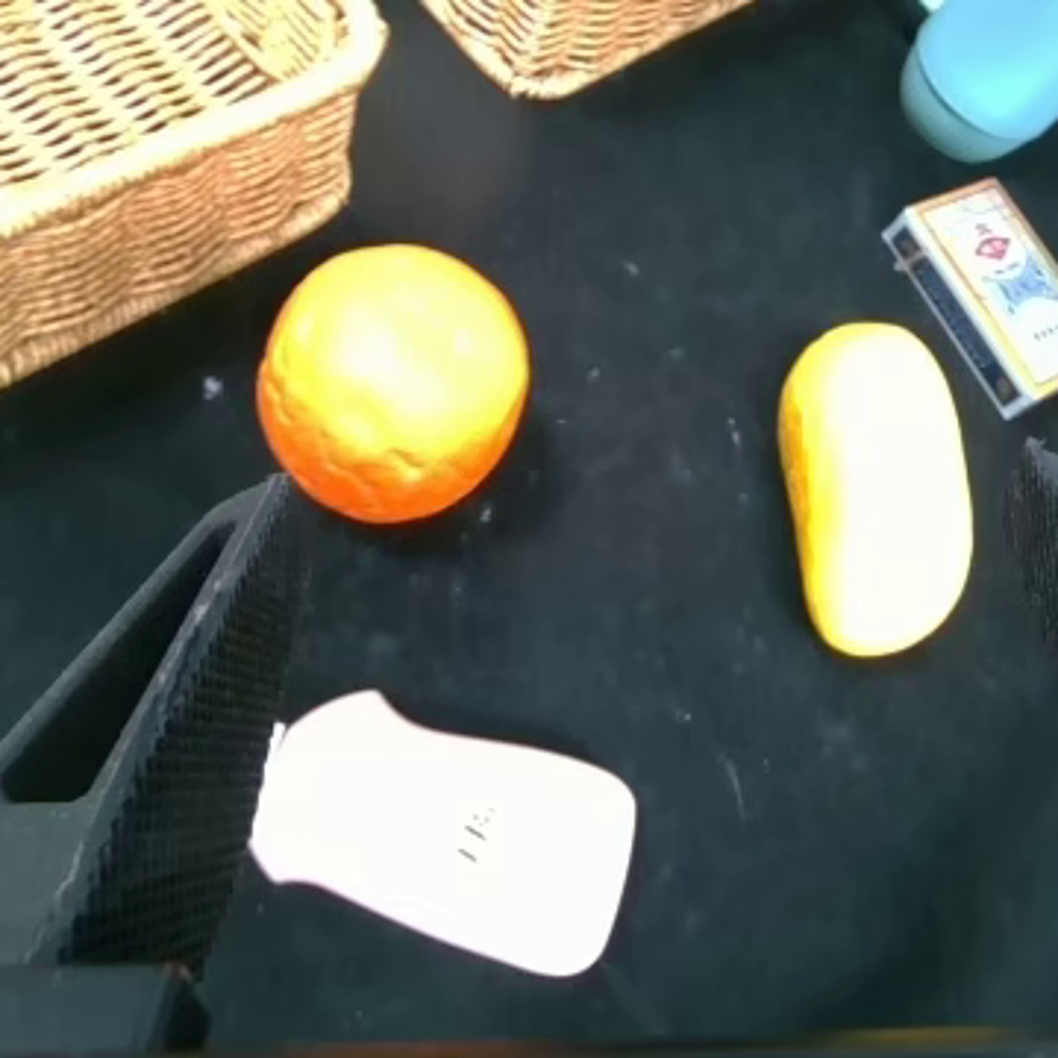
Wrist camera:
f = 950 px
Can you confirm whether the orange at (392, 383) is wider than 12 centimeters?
Nope
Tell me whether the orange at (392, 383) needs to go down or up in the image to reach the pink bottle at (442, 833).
Down
